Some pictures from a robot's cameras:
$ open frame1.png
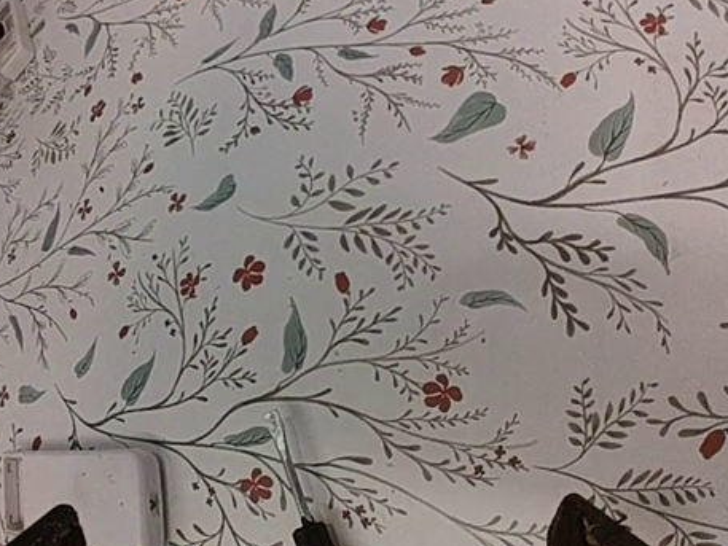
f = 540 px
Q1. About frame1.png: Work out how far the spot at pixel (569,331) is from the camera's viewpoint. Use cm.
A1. 18.6

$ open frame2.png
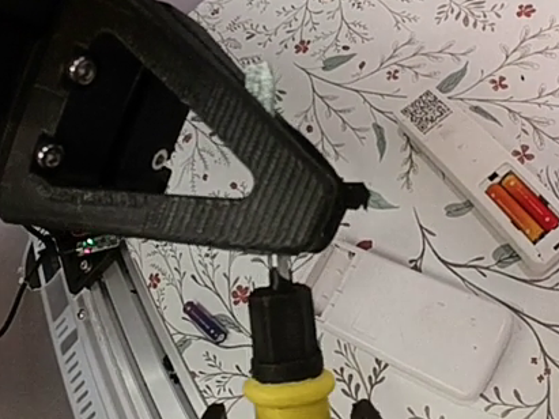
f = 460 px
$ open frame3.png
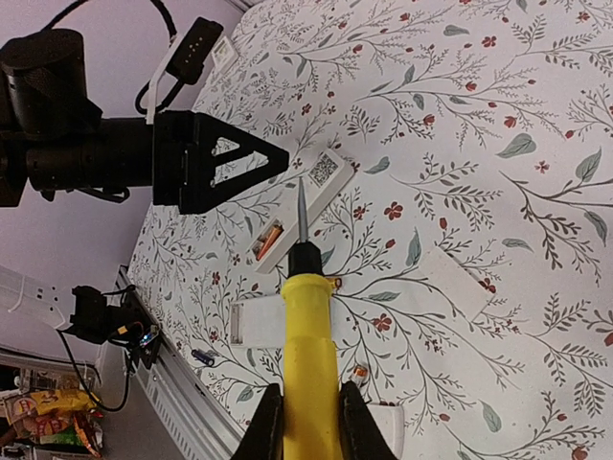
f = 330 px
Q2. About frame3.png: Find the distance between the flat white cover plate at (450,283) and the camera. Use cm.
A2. 22.4

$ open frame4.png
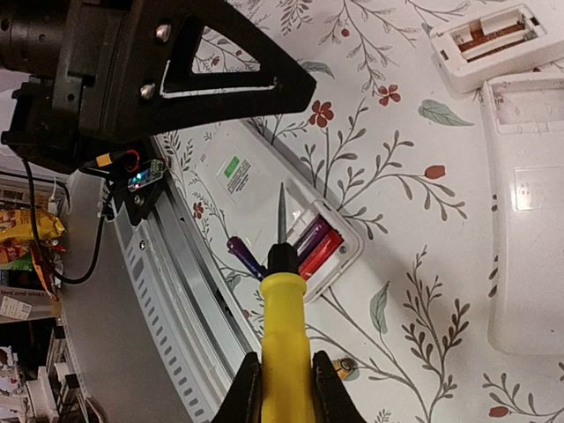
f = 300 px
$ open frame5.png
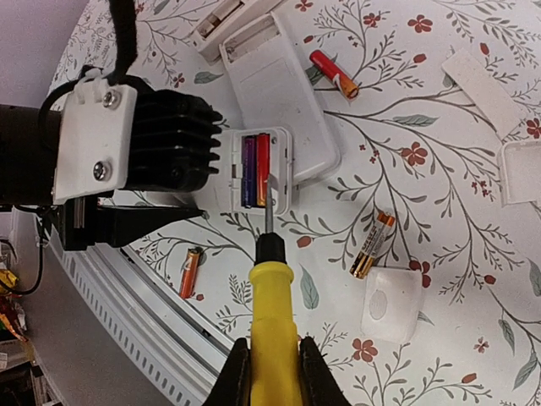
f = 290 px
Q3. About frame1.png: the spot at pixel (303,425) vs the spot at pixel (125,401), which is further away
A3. spot at pixel (125,401)

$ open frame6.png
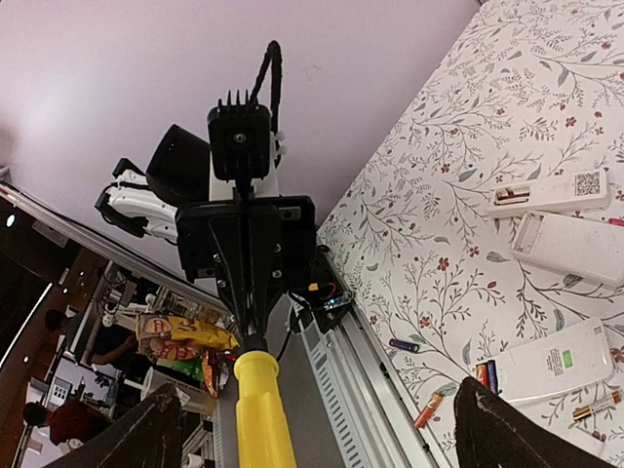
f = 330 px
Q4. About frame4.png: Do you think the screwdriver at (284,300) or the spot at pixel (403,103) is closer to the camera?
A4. screwdriver at (284,300)

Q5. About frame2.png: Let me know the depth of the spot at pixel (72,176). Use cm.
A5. 10.6

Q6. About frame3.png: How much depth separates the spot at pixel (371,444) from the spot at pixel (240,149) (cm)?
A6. 26.0

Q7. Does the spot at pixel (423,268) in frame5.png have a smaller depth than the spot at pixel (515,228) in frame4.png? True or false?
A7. False.

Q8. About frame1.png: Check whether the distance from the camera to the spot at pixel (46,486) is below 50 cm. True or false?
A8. True.

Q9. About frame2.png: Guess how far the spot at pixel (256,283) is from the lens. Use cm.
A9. 32.8

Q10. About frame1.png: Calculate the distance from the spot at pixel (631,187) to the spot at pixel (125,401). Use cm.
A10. 25.4

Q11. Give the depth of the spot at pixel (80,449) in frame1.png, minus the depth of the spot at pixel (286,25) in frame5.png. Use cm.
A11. 6.1

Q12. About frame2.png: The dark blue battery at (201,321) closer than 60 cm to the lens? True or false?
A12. True.

